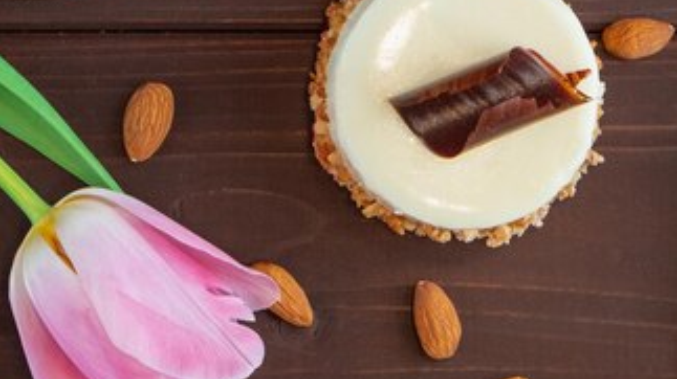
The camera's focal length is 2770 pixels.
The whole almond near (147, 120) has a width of 1.4 centimeters.
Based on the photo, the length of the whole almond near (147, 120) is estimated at 2.2 centimeters.
